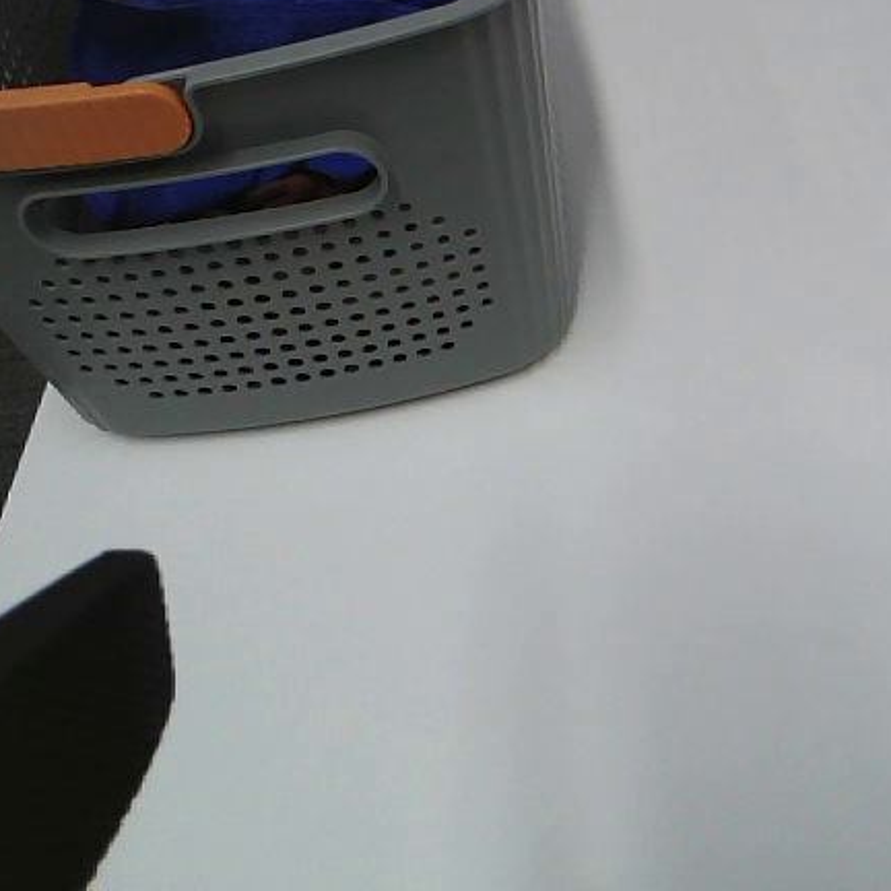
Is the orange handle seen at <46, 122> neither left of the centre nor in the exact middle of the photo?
No
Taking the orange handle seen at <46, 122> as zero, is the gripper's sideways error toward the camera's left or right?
Right
